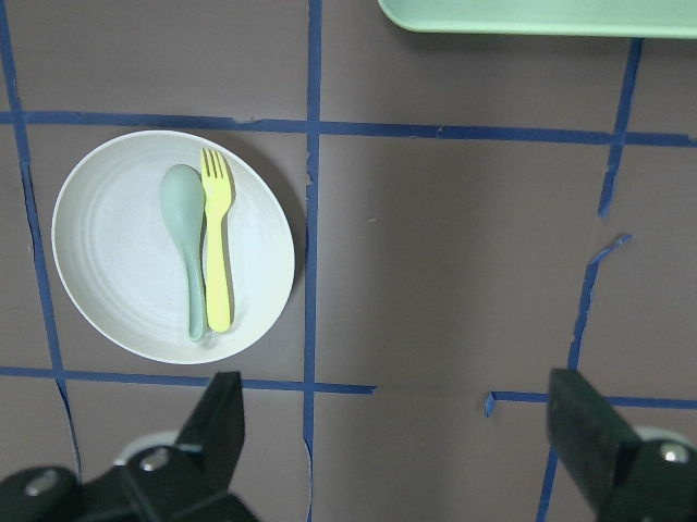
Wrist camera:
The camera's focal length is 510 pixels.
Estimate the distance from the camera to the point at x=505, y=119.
roughly 15.6 inches

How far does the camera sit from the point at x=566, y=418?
roughly 5.2 inches

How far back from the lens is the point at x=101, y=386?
roughly 19.1 inches

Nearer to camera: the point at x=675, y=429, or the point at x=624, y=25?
the point at x=624, y=25

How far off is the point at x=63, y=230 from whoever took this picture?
roughly 16.2 inches

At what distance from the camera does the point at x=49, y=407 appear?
roughly 19.5 inches

